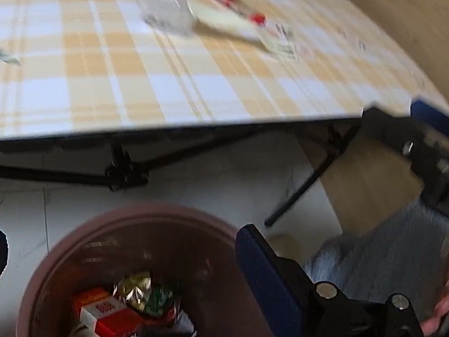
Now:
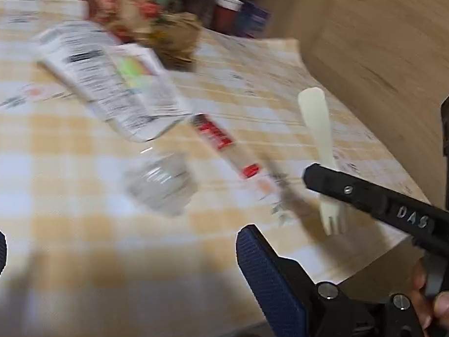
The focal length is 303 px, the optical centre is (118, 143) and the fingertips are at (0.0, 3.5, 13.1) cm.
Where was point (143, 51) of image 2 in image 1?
out of view
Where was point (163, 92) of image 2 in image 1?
out of view
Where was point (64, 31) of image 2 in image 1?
out of view
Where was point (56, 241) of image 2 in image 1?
[86, 47]
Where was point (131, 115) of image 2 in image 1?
out of view
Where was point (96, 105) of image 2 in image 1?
out of view
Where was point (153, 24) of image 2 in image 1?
out of view
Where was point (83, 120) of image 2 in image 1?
out of view
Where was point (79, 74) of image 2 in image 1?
out of view
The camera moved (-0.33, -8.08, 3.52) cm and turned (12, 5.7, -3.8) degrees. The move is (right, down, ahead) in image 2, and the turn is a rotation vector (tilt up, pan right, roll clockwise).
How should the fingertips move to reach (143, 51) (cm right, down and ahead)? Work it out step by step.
Match in image 1: out of view, so can't triangulate
Depth by eye ~ 34.2 cm
Right of the camera ~ 2.9 cm
Down from the camera ~ -10.8 cm
From the fingertips = (right, down, depth) - fingertips = (2.9, -10.8, 34.2) - (0.0, 3.5, 13.1) = (2.9, -14.3, 21.1) cm
Between the fingers? no
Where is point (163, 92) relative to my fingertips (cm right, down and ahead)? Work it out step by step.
Match in image 1: out of view, so can't triangulate
Depth by eye ~ 30.8 cm
Right of the camera ~ 4.7 cm
Down from the camera ~ -5.3 cm
From the fingertips = (right, down, depth) - fingertips = (4.7, -5.3, 30.8) - (0.0, 3.5, 13.1) = (4.7, -8.8, 17.7) cm
Between the fingers? no
